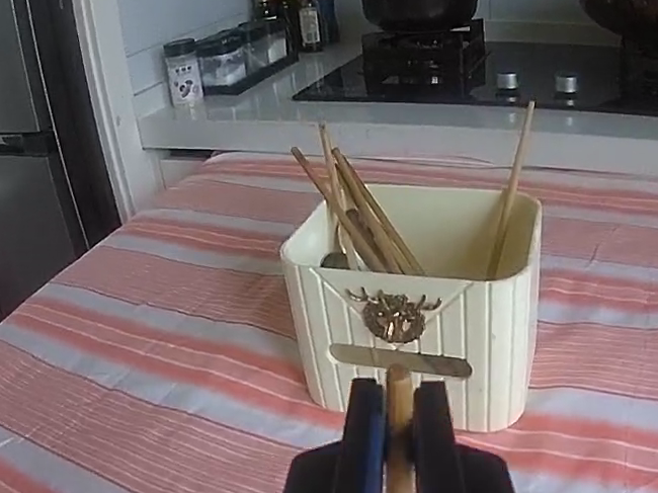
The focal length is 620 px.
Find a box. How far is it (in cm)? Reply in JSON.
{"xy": [441, 315], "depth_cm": 37.0}
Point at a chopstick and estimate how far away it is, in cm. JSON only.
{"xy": [503, 214], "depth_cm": 45.1}
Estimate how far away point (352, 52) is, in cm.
125.4
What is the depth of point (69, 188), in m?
1.01
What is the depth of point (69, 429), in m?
0.42
